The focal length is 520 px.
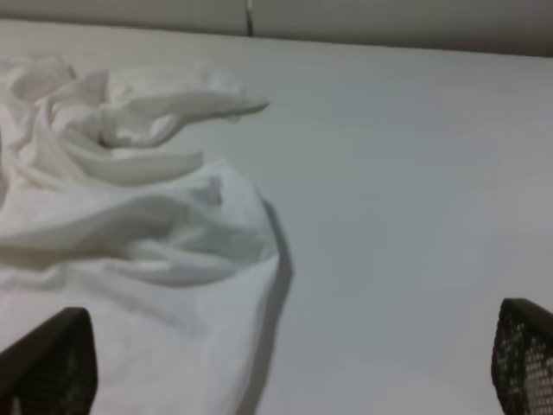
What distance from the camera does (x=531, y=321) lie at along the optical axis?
98 mm

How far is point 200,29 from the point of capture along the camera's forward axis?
69.8 centimetres

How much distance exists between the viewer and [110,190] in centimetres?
46.5

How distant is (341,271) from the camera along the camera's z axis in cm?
42.9

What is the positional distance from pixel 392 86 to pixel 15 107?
16.53 inches

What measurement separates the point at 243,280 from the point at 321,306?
6.5cm

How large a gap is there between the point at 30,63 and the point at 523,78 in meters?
0.58

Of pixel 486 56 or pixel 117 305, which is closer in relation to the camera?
pixel 117 305

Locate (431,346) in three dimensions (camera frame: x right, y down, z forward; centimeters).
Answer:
(11.1, 10.1, 38.5)

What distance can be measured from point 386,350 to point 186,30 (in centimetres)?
50.6

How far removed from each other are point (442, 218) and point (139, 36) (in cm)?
44.7

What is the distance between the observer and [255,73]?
631 mm

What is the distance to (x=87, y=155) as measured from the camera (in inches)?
20.43

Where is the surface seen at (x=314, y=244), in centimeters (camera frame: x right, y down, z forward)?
(3.1, 3.1, 44.9)

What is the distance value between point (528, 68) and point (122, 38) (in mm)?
504

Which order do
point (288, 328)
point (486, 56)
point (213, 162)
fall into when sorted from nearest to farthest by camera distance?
point (288, 328) < point (213, 162) < point (486, 56)

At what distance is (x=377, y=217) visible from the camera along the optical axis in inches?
18.63

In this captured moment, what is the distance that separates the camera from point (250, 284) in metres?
0.42

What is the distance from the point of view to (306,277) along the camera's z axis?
1.395 feet

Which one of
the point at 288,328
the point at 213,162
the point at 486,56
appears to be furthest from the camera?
the point at 486,56

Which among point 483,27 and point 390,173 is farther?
point 483,27

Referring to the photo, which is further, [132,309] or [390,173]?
[390,173]

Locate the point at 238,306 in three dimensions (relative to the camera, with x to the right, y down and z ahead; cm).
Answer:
(-3.1, 7.5, 40.1)
